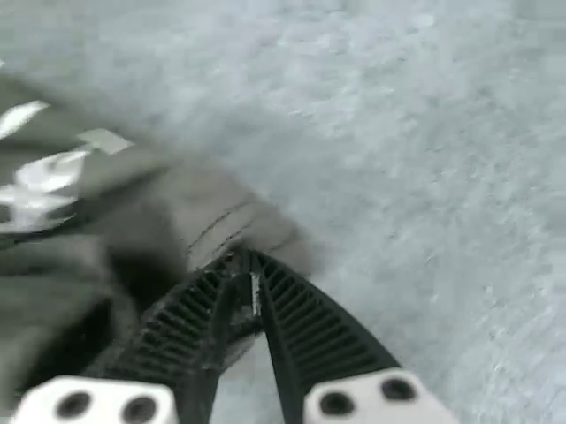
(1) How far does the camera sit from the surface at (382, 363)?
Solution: ~8.6 centimeters
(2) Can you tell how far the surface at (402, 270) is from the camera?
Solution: ~18.5 centimeters
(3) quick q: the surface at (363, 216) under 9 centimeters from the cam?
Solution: no
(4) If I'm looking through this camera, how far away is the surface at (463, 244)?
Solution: ~18.7 centimeters
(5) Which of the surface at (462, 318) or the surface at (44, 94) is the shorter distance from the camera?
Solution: the surface at (44, 94)
